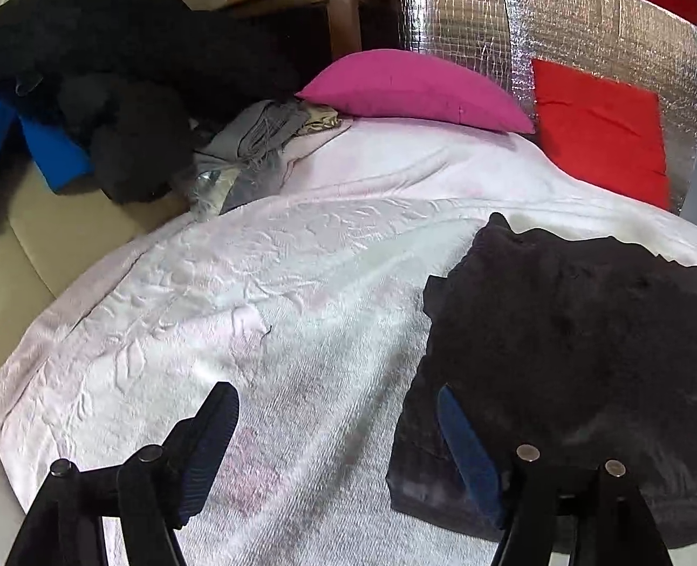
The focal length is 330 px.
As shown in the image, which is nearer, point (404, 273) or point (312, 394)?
point (312, 394)

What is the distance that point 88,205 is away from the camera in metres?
0.36

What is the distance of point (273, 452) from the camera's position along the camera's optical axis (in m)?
0.19

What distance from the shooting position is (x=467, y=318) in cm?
19.7

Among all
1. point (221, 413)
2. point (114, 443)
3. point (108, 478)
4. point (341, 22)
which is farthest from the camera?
point (341, 22)

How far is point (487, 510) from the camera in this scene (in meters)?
0.06

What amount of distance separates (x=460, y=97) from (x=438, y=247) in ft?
0.94

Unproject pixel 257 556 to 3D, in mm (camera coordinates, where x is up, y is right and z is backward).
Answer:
(-152, -49, -133)

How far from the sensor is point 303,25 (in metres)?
0.65

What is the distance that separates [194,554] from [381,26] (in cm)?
110.3

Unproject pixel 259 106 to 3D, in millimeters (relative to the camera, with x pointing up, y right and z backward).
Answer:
(307, -150, -498)

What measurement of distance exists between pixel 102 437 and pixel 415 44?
42.59 inches

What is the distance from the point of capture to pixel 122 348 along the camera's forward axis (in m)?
0.28

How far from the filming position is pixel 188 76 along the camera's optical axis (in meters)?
0.38

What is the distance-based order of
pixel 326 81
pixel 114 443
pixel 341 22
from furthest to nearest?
pixel 341 22 → pixel 326 81 → pixel 114 443

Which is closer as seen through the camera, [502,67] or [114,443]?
[114,443]

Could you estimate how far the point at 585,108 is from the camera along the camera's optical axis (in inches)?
23.20

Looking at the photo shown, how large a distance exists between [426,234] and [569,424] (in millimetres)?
270

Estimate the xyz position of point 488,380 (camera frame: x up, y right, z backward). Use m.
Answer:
(-0.052, 0.076, -0.162)

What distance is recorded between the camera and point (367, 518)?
149mm

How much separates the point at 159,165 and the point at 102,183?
8.7cm

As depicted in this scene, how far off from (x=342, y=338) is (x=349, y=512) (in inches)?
5.23

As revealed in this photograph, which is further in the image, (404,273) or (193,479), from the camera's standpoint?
(404,273)
